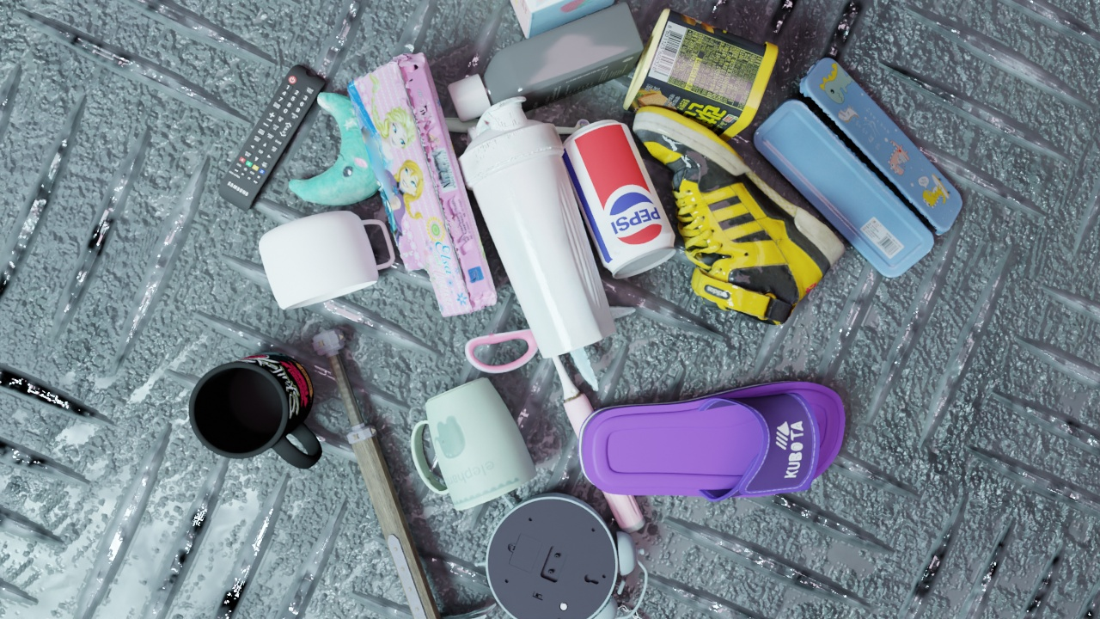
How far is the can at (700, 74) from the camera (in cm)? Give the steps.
Edge pixels: (641, 56), (763, 97)
True span across the line of sight: about 11.6 cm
Apparent span = sqrt((763 - 641)^2 + (97 - 56)^2) = 129 px
Focal length: about 790 px
Distance = focal length * true span / apparent span = 790 * 11.6 / 129 = 71.0 cm
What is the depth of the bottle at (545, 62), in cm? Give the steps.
Edge pixels: (454, 105), (638, 31)
True span across the line of sight: about 18.2 cm
Apparent span = sqrt((638 - 454)^2 + (105 - 31)^2) = 198 px
Distance = focal length * true span / apparent span = 790 * 18.2 / 198 = 72.6 cm
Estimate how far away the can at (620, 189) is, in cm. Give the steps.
Edge pixels: (589, 124), (647, 271)
True span across the line of sight: about 14.5 cm
Apparent span = sqrt((647 - 589)^2 + (271 - 124)^2) = 158 px
Distance = focal length * true span / apparent span = 790 * 14.5 / 158 = 72.5 cm
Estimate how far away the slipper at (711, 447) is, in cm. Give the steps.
Edge pixels: (580, 460), (846, 423)
True span across the line of sight: about 24.9 cm
Apparent span = sqrt((846 - 580)^2 + (460 - 423)^2) = 269 px
Distance = focal length * true span / apparent span = 790 * 24.9 / 269 = 73.1 cm
